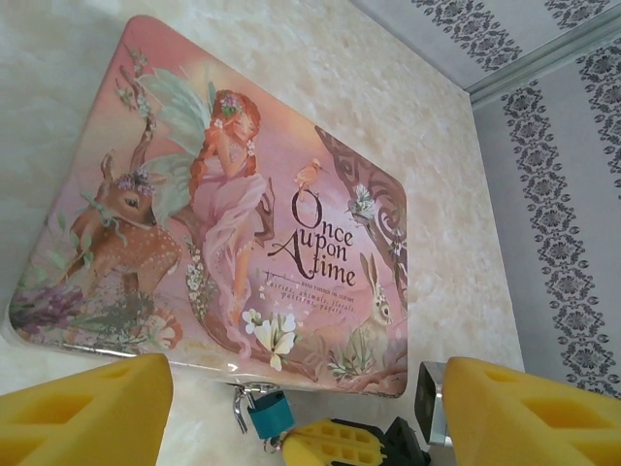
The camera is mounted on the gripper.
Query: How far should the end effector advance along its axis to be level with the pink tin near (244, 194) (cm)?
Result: The gripper's remaining advance to be level with the pink tin near (244, 194) is 14.0 cm.
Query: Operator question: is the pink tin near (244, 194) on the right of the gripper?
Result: no
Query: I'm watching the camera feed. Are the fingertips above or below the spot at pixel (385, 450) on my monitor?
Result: The fingertips appear above the spot at pixel (385, 450) in the image.
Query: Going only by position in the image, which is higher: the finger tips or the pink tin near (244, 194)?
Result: In the image, the pink tin near (244, 194) appears higher than the finger tips.
